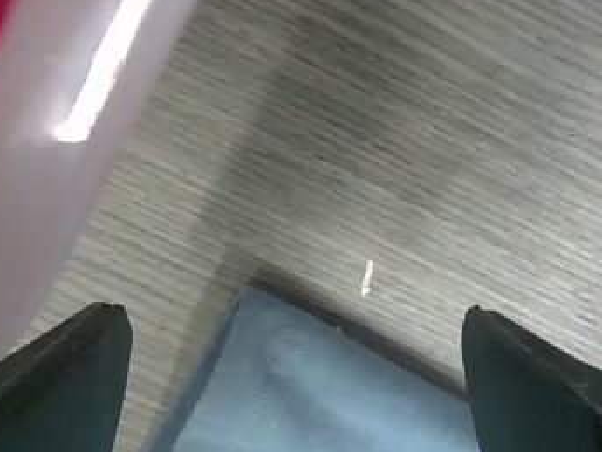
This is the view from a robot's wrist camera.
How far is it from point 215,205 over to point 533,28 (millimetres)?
~88 mm
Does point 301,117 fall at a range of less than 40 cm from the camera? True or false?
true
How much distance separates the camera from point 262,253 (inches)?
~7.2 in
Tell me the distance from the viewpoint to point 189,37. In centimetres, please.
~16.2 cm
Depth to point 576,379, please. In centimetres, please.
~9.8 cm
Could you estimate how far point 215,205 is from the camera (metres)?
~0.177 m
